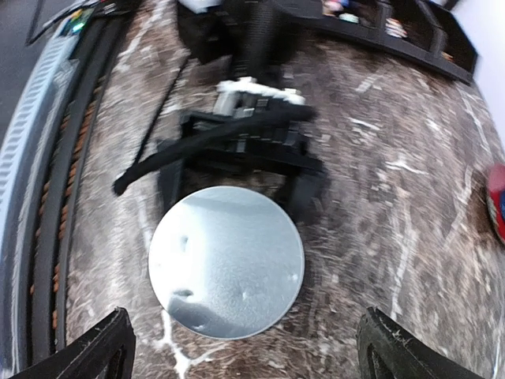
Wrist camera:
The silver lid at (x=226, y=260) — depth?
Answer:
The depth is 138 millimetres.
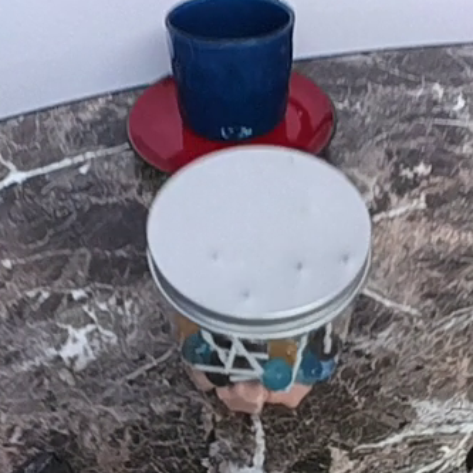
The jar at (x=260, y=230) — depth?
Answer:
The depth is 178 millimetres.
